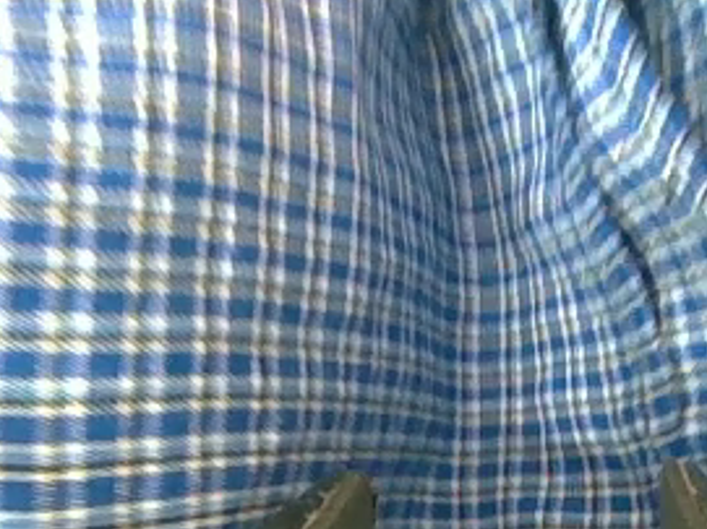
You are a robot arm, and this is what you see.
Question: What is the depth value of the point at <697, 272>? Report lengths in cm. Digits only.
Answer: 15.4

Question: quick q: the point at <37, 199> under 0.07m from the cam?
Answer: no

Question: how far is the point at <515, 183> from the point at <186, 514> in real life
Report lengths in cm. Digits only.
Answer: 8.1

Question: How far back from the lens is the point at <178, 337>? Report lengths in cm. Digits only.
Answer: 14.1

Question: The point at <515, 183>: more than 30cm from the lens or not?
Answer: no

